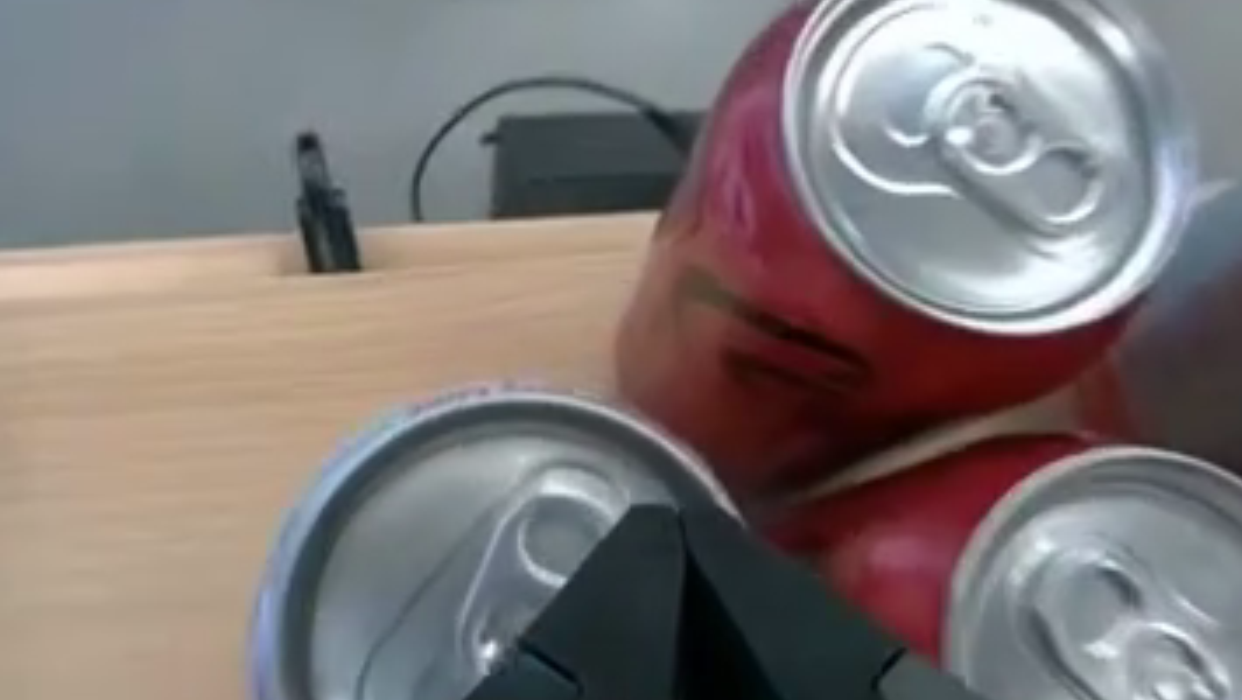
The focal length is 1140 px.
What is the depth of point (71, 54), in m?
1.303
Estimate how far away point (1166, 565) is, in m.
0.132
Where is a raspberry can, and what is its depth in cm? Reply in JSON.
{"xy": [1114, 586], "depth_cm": 13.0}
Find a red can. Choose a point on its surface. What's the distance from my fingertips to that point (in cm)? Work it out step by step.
Where the fingertips would meet: pixel (686, 562), depth ≈ 11.0 cm
Red can: pixel (928, 211), depth ≈ 14.0 cm
Ahead = object depth - fingertip depth = 14.0 - 11.0 = 3.0 cm
Right of the fingertips ≈ 3.3 cm
Down from the fingertips ≈ -3.8 cm
Straight-line distance = √(ahead² + right² + down²) = √(3.0² + 3.3² + (-3.8)²) = 5.9 cm
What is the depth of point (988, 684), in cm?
12.6
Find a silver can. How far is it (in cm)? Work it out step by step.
Pixel: (477, 491)
Edge pixels: (252, 690), (620, 411)
Size in pixels = √((620 - 252)² + (690 - 411)²) = 462 px
Actual size ≈ 4.9 cm
Distance = focal length · actual size / size in pixels = 1140 · 4.9 / 462 = 12.1 cm
